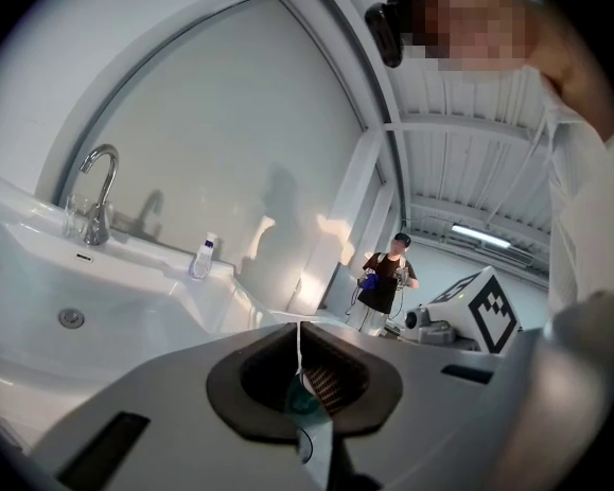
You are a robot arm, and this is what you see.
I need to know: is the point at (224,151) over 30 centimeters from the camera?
yes

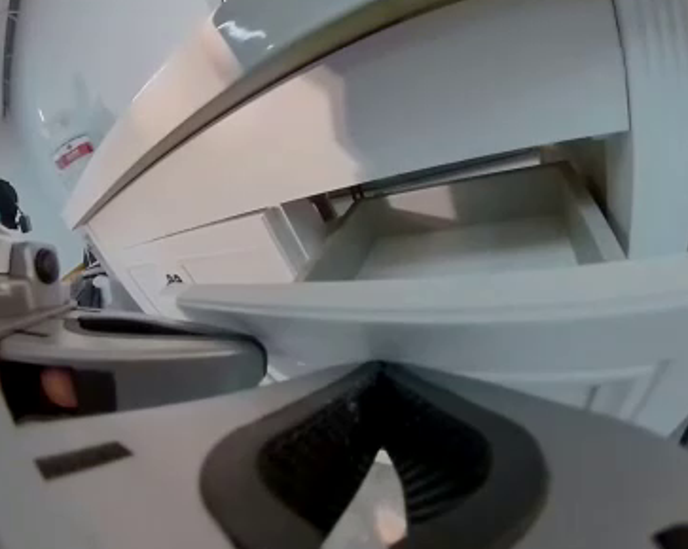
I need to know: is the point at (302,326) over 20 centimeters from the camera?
no

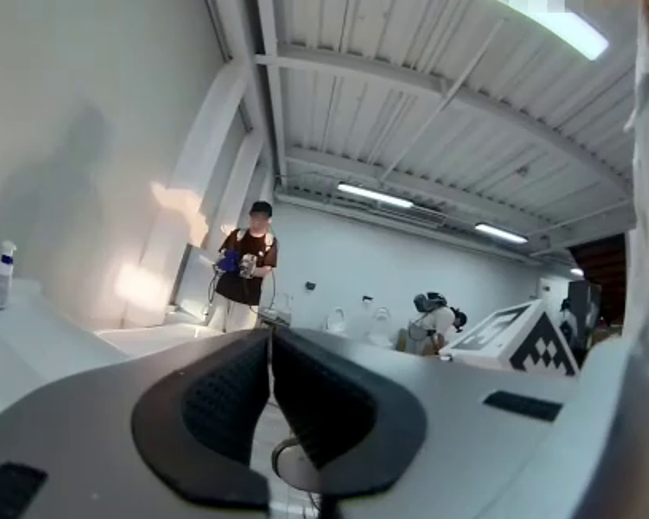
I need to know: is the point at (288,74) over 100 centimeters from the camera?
yes

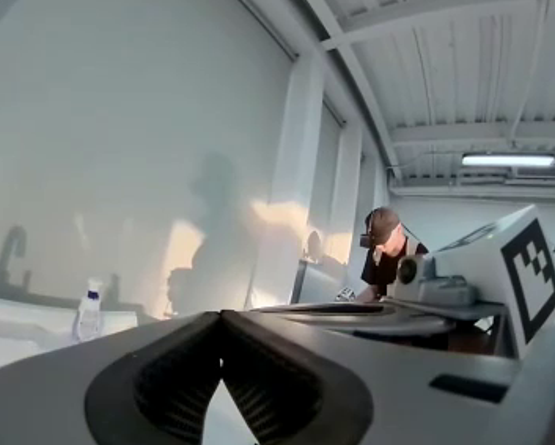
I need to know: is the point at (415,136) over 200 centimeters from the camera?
yes

